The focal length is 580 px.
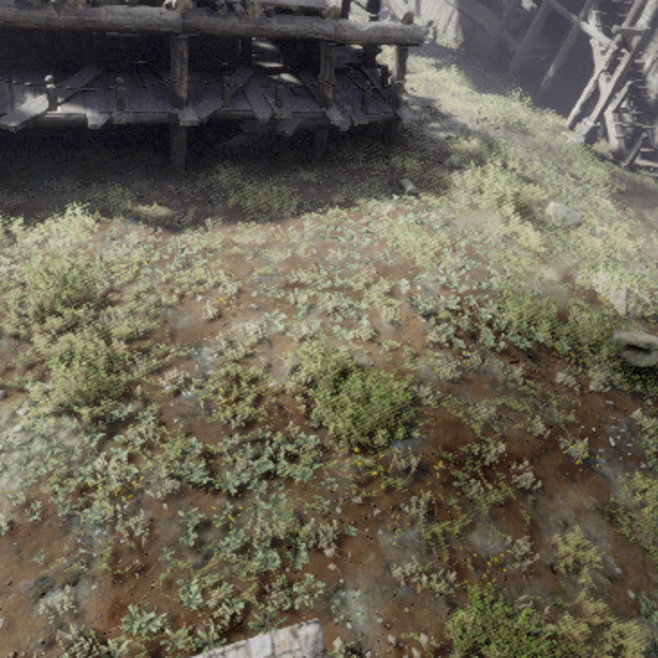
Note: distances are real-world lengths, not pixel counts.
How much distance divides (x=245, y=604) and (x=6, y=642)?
2.62m

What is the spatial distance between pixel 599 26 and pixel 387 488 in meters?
22.5

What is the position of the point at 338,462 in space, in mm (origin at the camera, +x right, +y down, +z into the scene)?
(153, 2000, 8900)

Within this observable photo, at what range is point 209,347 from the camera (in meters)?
10.6

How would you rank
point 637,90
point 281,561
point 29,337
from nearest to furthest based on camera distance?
point 281,561 < point 29,337 < point 637,90

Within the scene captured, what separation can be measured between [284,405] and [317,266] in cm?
415

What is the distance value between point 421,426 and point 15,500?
5.88 meters

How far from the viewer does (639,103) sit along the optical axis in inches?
910

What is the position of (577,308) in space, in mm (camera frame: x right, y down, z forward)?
(5365, -479, 12338)

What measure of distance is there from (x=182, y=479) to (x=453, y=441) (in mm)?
4144

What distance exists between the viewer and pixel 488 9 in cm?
2871

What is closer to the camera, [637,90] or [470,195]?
[470,195]

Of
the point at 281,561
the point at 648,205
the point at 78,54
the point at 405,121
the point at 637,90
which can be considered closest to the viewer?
the point at 281,561

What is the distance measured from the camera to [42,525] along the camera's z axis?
25.3 ft

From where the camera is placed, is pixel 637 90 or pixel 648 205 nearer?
pixel 648 205

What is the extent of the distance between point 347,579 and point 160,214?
9.78 meters

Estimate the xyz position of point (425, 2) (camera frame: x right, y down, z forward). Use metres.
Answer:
(5.75, -19.54, 32.96)

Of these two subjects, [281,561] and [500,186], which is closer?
[281,561]

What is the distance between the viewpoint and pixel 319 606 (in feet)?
23.6

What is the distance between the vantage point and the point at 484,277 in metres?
12.7

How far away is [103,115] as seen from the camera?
1361 cm

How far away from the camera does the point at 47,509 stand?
7.88m

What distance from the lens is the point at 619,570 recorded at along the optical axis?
815 cm
